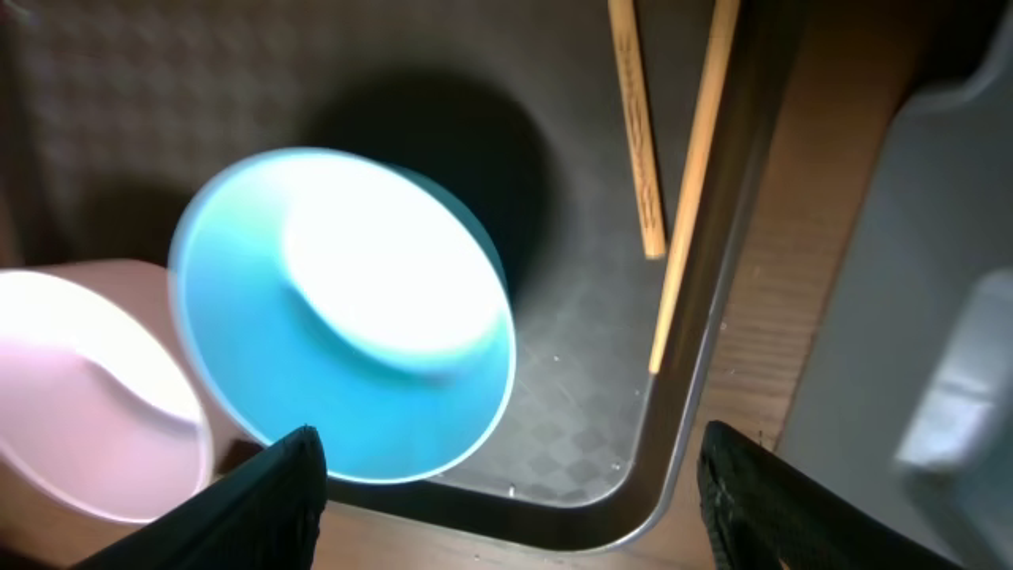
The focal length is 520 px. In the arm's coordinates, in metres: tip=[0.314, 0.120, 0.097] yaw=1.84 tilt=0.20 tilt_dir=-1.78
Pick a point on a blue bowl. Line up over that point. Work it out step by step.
Blue bowl: at (402, 420)
Spot straight below the gripper: (554, 280)
Error right in the picture ≈ -0.053 m
Error up in the picture ≈ -0.051 m
Picture right, in the arm's axes = (cos(yaw), sin(yaw)) = (cos(1.84), sin(1.84)) = (-0.266, 0.964)
Picture up, in the arm's axes = (-sin(yaw), cos(yaw)) = (-0.964, -0.266)
Move = error right × picture right + error up × picture up = -0.053 × (-0.266, 0.964) + (-0.051) × (-0.964, -0.266) = (0.063, -0.038) m
Target = tip + move = (0.314, 0.120) + (0.063, -0.038) = (0.377, 0.082) m
Distance to move = √(0.063² + (-0.038)²) = 0.074 m
Lined up already (within 0.02 m)? 0.074 ≥ 0.02, so no
